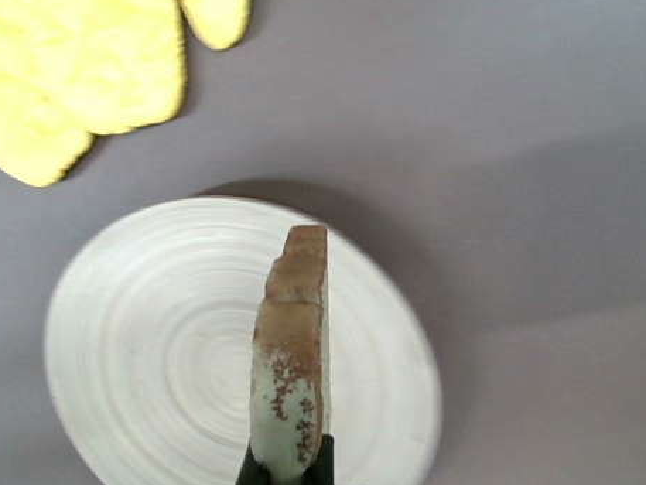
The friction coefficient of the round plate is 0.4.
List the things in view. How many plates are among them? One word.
One
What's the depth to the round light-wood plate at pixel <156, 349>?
0.421 m.
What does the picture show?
A brown and pale green object is held by a dark gripper above a round whitish plate, with yellow padded items nearby on a grey surface.
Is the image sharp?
No, somewhat blurry
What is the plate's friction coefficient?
The plate's friction coefficient is 0.4.
